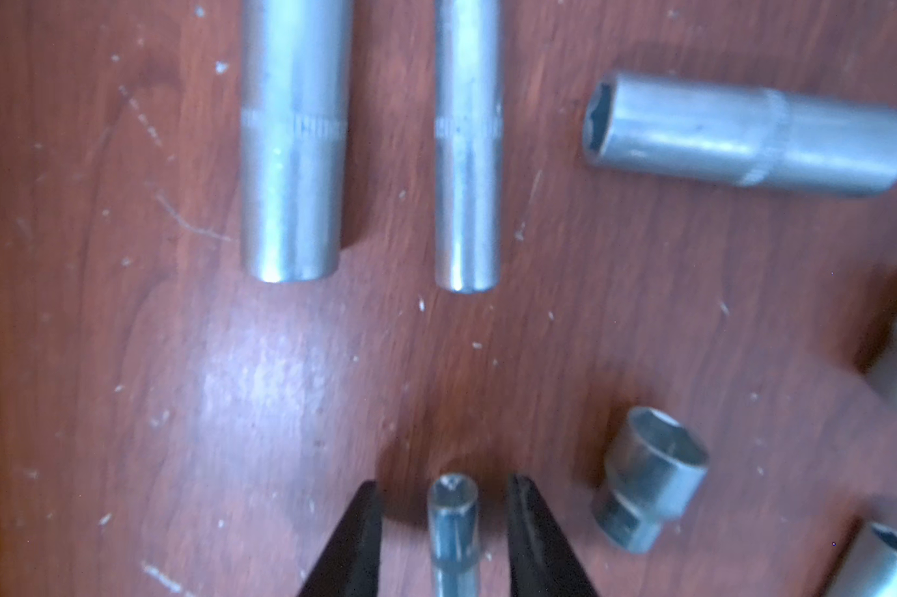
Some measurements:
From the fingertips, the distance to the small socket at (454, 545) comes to 0.6 cm.
